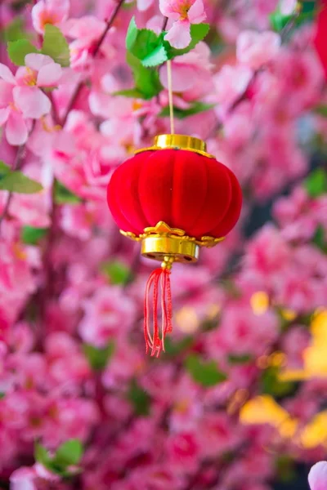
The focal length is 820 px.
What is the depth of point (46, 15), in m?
0.431
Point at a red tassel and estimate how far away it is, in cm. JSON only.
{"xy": [164, 305], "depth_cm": 39.9}
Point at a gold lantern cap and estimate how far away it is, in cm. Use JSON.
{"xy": [170, 243], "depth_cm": 38.5}
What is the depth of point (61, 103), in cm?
51.0
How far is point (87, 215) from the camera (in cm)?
58.4
